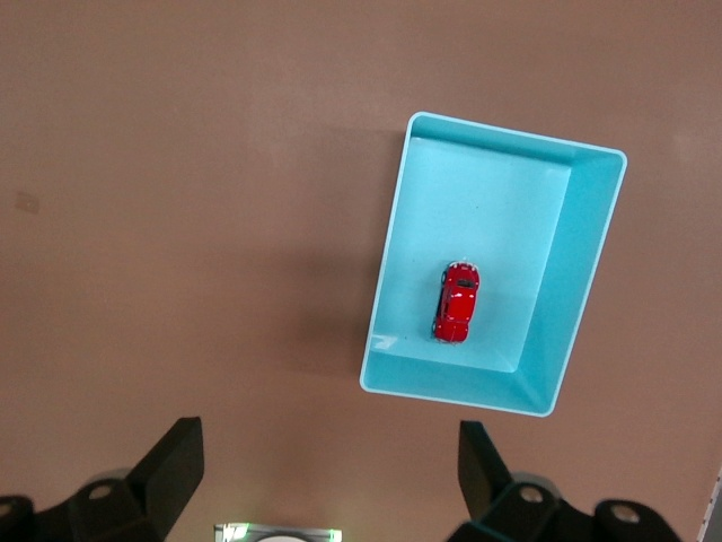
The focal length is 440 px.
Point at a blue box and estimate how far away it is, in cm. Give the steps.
Pixel: (564, 293)
Endpoints: (384, 249), (589, 289)
Apparent span = √((589 - 384)² + (289 - 249)²) = 209 px
Physical span ≈ 25.2 cm
Depth = focal length × physical span / apparent span = 440 × 25.2 / 209 = 53.1 cm
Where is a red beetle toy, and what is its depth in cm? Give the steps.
Pixel: (456, 302)
Endpoints: (449, 342), (465, 262)
Apparent span = √((465 - 449)² + (342 - 262)²) = 82 px
Physical span ≈ 10.7 cm
Depth = focal length × physical span / apparent span = 440 × 10.7 / 82 = 57.4 cm
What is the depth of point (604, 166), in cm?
49.7
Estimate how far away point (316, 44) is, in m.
0.527
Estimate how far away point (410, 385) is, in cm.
53.6
